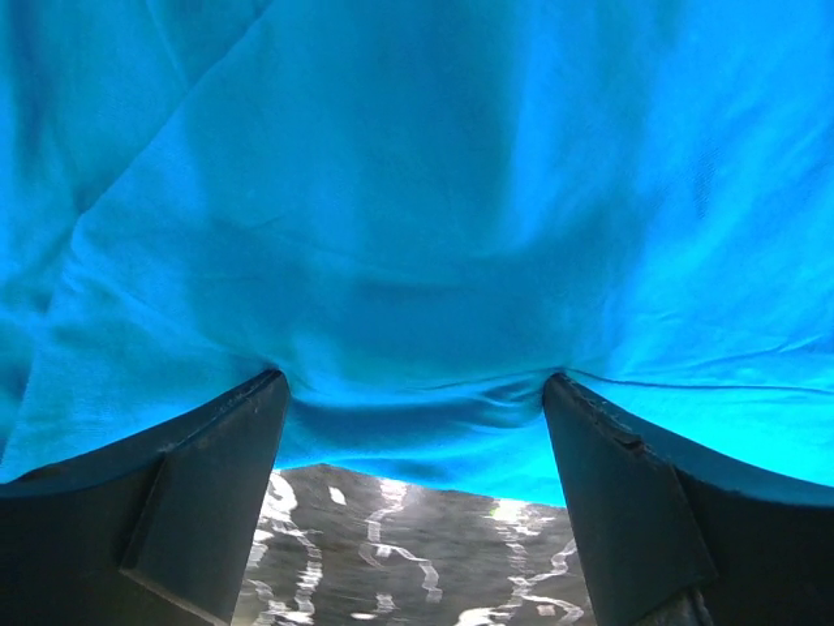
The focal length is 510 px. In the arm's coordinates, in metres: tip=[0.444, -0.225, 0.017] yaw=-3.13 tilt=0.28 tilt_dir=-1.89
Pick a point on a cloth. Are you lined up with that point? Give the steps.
Cloth: pixel (421, 208)
Spot straight below the gripper: (412, 383)
Gap right in the picture ~ 0.002 m
Gap up in the picture ~ 0.055 m
Picture right, in the arm's axes = (cos(yaw), sin(yaw)) = (cos(-3.13), sin(-3.13)) = (-1.000, -0.012)
Picture up, in the arm's axes = (-sin(yaw), cos(yaw)) = (0.012, -1.000)
Move = gap right * picture right + gap up * picture up = 0.002 * (-1.000, -0.012) + 0.055 * (0.012, -1.000) = (-0.001, -0.055) m
Goal = tip + move = (0.444, -0.225) + (-0.001, -0.055) = (0.443, -0.280) m
Length of the move = sqrt((-0.001)**2 + (-0.055)**2) = 0.055 m
Lined up (within 0.02 m)? 0.055 >= 0.02, so no
